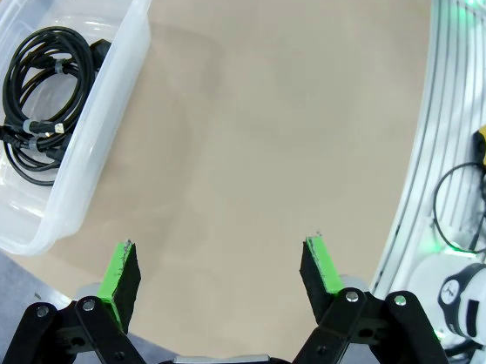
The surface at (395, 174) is 0.0 cm above the tabletop.
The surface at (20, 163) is 2.5 cm above the tabletop.
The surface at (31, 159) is 2.4 cm above the tabletop.
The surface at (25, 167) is 2.5 cm above the tabletop.
